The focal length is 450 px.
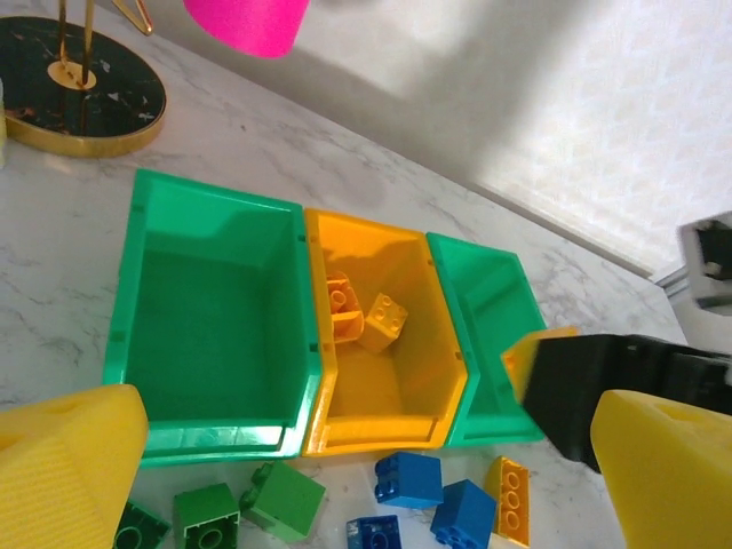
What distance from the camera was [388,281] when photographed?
17.05 inches

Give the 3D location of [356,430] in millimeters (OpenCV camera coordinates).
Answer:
(-6, 110, 312)

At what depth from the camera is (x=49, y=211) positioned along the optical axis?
334 mm

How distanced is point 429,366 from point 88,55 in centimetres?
38.3

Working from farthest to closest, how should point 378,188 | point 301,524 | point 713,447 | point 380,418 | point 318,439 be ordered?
point 378,188 > point 380,418 > point 318,439 > point 301,524 > point 713,447

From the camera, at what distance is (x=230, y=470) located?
0.974 ft

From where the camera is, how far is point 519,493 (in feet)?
1.27

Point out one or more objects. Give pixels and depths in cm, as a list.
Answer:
- green bin (207, 297): 35.5 cm
- yellow-orange bin (383, 366): 40.3 cm

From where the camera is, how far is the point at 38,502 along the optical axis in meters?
0.07

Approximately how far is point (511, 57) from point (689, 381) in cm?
47.5

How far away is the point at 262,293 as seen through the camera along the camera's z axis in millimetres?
380

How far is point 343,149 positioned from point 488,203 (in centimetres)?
24.1

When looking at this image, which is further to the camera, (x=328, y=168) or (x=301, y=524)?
(x=328, y=168)

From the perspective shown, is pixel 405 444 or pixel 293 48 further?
pixel 293 48

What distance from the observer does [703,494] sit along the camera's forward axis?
65mm

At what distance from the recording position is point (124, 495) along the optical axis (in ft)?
0.29

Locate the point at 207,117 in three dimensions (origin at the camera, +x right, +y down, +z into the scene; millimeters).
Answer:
(-166, -165, 472)

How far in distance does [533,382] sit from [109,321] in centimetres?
27.9
